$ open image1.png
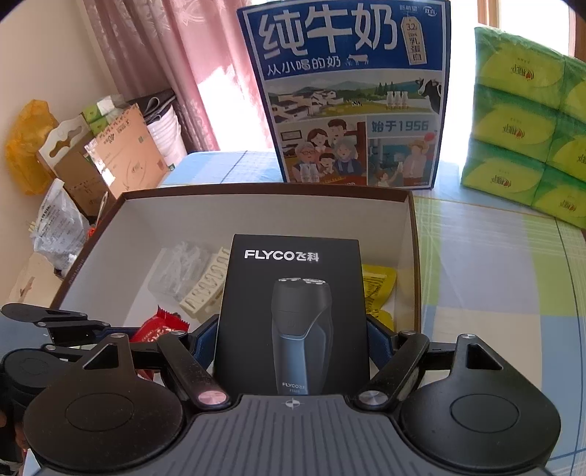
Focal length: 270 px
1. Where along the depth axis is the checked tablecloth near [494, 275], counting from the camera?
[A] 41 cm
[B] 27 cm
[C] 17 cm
[B] 27 cm
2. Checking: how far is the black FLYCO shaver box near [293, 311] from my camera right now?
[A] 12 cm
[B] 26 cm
[A] 12 cm
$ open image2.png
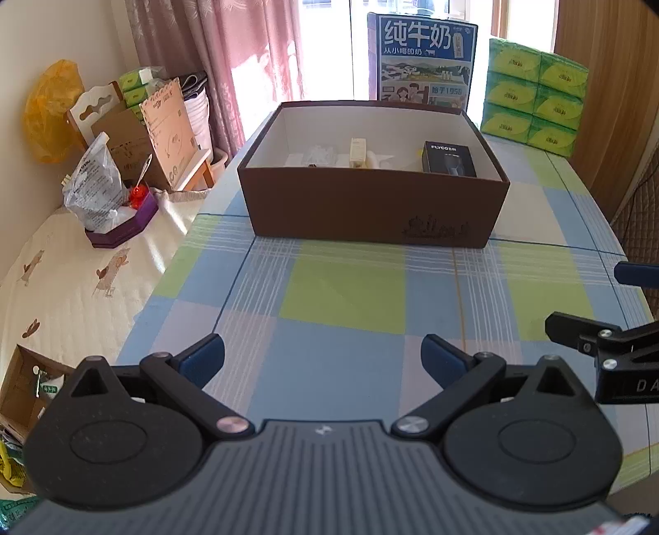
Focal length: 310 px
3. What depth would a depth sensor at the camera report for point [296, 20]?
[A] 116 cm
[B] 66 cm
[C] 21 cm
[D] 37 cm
[A] 116 cm
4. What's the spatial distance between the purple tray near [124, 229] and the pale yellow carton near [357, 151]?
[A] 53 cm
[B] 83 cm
[B] 83 cm
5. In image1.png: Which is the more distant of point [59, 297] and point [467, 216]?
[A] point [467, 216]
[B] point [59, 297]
[A] point [467, 216]
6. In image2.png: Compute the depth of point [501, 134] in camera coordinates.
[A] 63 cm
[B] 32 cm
[A] 63 cm
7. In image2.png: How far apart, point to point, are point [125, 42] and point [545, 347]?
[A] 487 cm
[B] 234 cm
[B] 234 cm
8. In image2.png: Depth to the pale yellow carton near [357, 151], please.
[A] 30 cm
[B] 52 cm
[B] 52 cm
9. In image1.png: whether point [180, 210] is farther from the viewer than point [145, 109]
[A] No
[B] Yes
[A] No
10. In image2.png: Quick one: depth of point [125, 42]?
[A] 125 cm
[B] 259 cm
[A] 125 cm
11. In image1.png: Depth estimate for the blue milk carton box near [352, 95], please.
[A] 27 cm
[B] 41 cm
[A] 27 cm
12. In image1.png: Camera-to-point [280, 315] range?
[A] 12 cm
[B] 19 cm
[A] 12 cm
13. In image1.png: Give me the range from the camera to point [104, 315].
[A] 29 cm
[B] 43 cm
[A] 29 cm
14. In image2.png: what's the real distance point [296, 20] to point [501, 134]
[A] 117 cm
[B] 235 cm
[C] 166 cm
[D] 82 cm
[A] 117 cm
